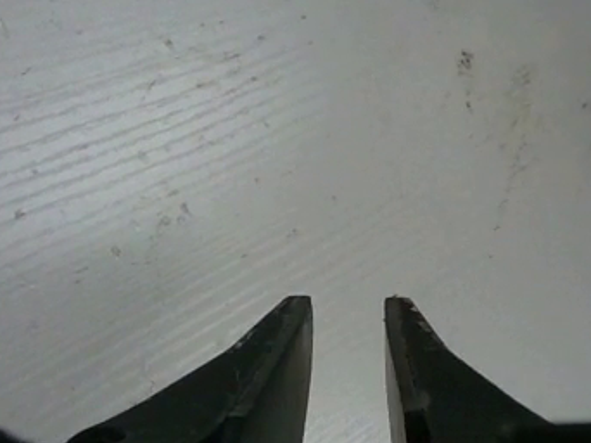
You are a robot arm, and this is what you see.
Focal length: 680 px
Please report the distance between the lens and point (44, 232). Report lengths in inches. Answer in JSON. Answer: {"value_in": 7.3}
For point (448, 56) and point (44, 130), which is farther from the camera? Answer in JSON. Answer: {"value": "point (448, 56)"}
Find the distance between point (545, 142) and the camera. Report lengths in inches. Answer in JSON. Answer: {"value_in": 10.8}
